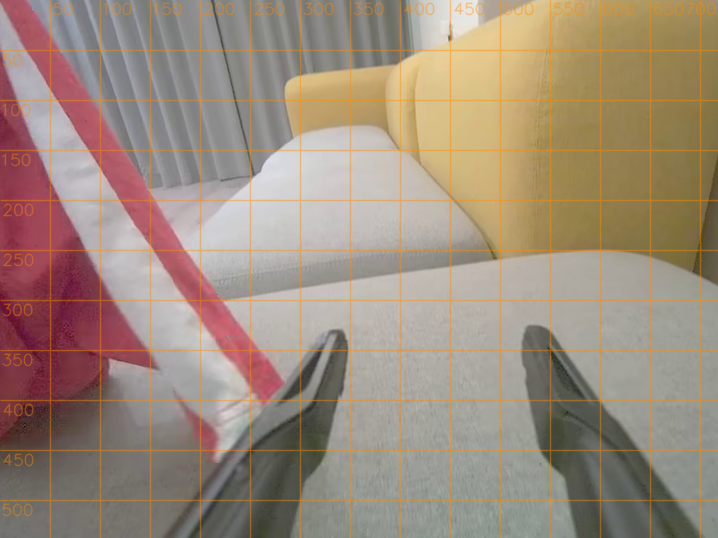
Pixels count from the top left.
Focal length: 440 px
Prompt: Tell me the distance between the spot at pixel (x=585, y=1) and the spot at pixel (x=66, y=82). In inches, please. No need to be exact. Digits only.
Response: 23

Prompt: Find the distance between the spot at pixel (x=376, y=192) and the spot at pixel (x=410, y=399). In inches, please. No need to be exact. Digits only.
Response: 29

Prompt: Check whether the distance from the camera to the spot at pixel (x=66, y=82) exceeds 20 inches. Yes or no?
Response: no

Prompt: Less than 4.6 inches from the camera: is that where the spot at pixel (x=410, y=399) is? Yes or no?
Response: no

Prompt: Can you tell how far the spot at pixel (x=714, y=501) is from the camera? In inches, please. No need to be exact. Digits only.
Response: 7

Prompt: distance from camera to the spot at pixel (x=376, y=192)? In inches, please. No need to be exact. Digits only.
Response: 38

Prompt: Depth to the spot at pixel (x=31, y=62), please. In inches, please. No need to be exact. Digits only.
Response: 8

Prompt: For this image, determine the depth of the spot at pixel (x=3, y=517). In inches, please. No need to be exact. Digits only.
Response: 10

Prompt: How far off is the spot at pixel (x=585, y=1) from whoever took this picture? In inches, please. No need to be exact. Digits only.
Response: 21

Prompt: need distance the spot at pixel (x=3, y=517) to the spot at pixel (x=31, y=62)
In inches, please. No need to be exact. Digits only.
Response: 9

